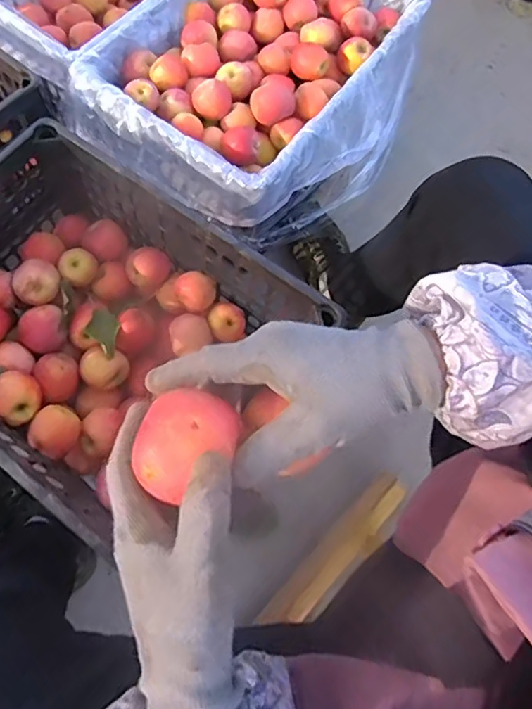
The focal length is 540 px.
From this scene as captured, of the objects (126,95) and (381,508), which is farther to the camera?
(381,508)

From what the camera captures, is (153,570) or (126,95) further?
(126,95)

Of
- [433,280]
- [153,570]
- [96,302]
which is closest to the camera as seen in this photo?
[153,570]

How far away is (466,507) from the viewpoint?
0.398 meters

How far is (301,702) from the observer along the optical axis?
1.254 feet

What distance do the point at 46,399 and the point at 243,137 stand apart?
1.458ft

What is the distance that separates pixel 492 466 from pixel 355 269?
37.2cm

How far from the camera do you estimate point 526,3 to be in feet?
3.826

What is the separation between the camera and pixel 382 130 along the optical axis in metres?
0.817

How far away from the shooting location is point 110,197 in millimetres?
755

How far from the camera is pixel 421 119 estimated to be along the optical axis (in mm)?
1118

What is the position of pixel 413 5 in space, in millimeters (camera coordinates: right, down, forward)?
(243, -572, 789)

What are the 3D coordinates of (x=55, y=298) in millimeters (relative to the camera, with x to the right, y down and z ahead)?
(-306, -88, 763)

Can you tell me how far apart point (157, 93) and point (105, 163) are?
5.80 inches

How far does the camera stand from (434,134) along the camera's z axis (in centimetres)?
111.6

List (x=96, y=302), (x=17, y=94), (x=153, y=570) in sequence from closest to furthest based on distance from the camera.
(x=153, y=570) < (x=17, y=94) < (x=96, y=302)

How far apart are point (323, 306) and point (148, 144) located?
350 mm

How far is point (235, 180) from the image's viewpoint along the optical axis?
2.188 ft

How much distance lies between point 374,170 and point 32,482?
0.650 meters

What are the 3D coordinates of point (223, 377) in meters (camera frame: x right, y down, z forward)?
(-0.028, 0.008, 0.342)

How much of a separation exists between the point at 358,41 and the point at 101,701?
2.725 ft

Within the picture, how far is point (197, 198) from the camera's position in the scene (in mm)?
761
